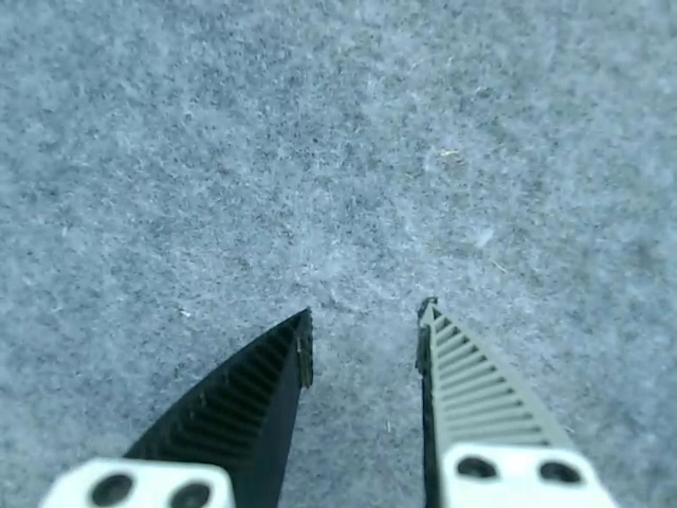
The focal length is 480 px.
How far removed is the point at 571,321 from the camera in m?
0.142

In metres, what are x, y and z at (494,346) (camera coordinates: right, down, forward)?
(0.047, 0.028, 0.144)

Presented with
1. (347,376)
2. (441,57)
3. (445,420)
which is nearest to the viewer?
(445,420)

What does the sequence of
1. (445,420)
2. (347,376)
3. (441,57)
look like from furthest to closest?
(347,376), (441,57), (445,420)

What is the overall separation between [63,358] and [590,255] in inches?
6.42

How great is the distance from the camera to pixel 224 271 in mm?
143

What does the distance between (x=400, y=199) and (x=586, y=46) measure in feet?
0.203

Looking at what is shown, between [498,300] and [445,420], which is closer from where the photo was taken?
[445,420]

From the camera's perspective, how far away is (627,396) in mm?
146

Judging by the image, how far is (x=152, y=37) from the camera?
0.425ft

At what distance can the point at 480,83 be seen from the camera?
0.128 meters

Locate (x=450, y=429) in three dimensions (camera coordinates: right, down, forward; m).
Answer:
(0.020, 0.031, 0.084)

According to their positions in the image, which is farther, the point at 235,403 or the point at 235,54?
the point at 235,54

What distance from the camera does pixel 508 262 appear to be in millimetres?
138

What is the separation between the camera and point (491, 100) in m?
0.129

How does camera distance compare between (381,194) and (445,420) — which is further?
(381,194)

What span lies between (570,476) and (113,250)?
13.0cm

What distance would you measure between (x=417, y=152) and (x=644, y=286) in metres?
0.076

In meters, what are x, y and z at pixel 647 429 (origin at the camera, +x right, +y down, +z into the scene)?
(0.096, 0.054, 0.148)

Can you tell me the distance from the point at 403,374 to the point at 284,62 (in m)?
0.097

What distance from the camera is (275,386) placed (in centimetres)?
10.4

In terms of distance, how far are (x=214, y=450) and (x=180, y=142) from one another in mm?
87

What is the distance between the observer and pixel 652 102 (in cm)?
12.7
